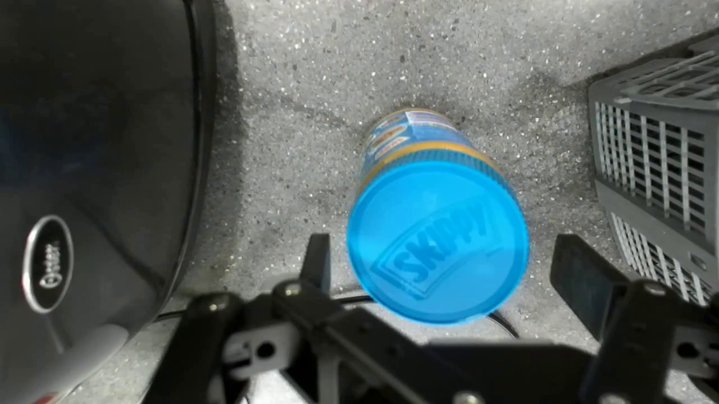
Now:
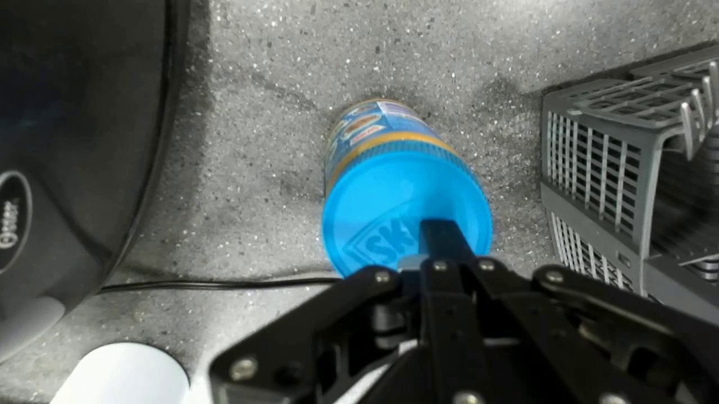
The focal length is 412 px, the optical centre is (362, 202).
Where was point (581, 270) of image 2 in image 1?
[651, 274]
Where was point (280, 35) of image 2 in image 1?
[304, 56]
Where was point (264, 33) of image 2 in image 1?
[289, 57]
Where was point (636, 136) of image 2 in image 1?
[696, 120]
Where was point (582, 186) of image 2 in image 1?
[641, 181]
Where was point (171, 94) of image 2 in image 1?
[205, 126]
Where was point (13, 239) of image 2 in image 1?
[58, 279]
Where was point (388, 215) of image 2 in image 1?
[414, 229]
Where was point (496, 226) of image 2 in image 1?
[549, 231]
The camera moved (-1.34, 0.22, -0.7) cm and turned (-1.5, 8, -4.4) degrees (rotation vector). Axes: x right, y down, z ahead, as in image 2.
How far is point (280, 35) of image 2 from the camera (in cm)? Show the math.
Match in image 1: (304, 56)
Lens distortion: small
With the camera's turn undone = (304, 56) rotated by (1.5, -8, 4.4) degrees = (255, 33)
Disparity in x = 255 - 280 = -25 px
Pixels from centre = 255 - 362 = -107 px
Depth = (focal length × move right - pixels from centre × move ahead) / disparity = (412 × (-1.34) - (-107) × (-0.7)) / (-25) = (-552.08 - 74.9) / (-25) = -626.98 / (-25) = 25.1 cm
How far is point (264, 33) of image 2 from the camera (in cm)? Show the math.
Match in image 1: (289, 57)
Lens distortion: small
With the camera's turn undone = (289, 57) rotated by (1.5, -8, 4.4) degrees = (239, 32)
Disparity in x = 239 - 264 = -25 px
Pixels from centre = 239 - 362 = -123 px
Depth = (focal length × move right - pixels from centre × move ahead) / disparity = (412 × (-1.34) - (-123) × (-0.7)) / (-25) = (-552.08 - 86.1) / (-25) = -638.18 / (-25) = 25.5 cm
